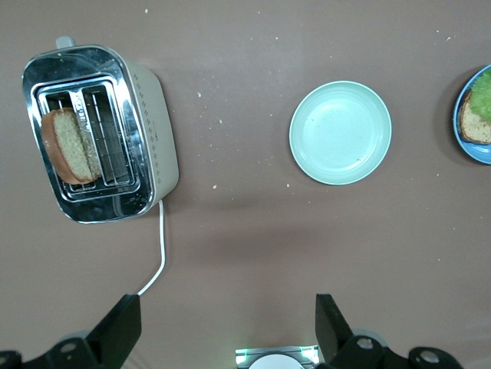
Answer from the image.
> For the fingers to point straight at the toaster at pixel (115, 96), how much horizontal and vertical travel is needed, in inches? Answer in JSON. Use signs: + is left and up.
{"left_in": 7, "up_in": 7}
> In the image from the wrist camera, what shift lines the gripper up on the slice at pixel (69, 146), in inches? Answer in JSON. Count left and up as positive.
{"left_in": 9, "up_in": 4}
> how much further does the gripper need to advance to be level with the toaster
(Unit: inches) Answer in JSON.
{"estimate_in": 10}
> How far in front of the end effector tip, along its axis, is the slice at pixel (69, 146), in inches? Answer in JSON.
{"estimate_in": 9}
